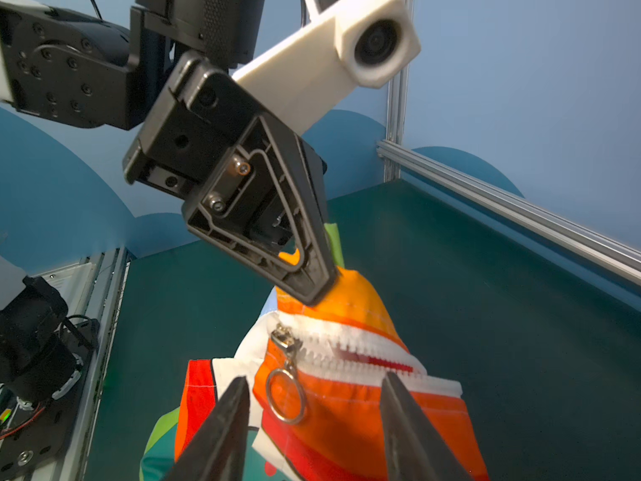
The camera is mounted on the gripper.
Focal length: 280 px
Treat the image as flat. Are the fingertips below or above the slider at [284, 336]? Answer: below
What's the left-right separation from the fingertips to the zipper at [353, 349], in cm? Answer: right 1.7 centimeters
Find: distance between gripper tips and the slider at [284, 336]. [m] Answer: roughly 0.020 meters
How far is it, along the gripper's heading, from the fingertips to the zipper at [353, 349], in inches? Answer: roughly 0.4 inches
